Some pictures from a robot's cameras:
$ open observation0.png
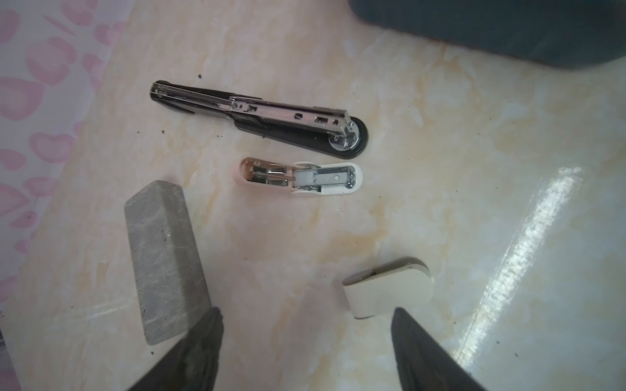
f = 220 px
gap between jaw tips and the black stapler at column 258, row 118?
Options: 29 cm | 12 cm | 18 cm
18 cm
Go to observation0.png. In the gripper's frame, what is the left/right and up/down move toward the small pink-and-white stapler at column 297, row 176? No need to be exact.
Left by 0 cm; up by 1 cm.
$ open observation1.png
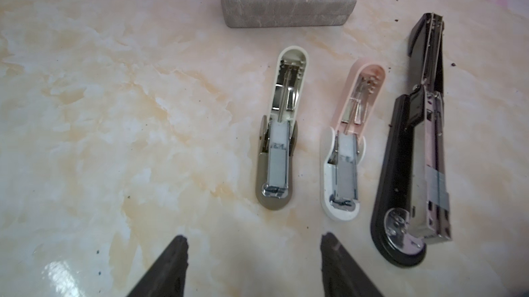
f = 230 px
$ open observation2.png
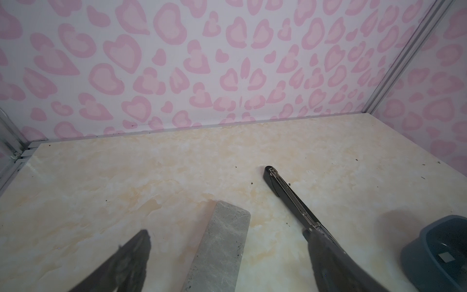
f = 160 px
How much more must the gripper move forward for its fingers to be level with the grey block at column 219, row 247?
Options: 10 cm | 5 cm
10 cm
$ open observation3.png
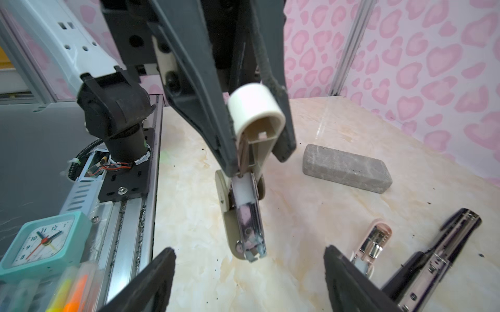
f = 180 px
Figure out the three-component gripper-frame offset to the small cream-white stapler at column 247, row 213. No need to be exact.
Right by 0 cm; up by 1 cm; forward by 2 cm.
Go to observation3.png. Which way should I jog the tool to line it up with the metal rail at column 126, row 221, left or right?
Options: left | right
left
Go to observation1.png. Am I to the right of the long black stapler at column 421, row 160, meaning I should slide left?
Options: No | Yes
No
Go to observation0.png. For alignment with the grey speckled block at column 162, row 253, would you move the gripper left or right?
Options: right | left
left
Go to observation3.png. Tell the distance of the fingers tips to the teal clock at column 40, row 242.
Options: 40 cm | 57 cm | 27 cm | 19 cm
27 cm
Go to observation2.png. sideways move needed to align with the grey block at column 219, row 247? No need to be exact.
Left by 1 cm.
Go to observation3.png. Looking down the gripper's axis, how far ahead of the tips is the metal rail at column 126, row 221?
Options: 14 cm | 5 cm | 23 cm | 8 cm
14 cm
